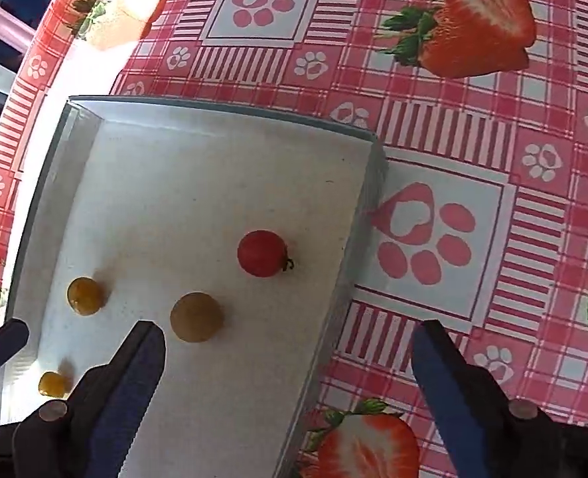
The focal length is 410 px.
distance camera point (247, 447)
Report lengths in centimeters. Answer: It's roughly 18.8 centimeters from the lens.
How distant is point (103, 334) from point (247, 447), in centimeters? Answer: 11.3 centimeters
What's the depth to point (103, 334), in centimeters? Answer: Maybe 23.0 centimeters.
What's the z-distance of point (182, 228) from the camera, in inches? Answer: About 8.6 inches.
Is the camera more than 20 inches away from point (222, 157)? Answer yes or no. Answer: No
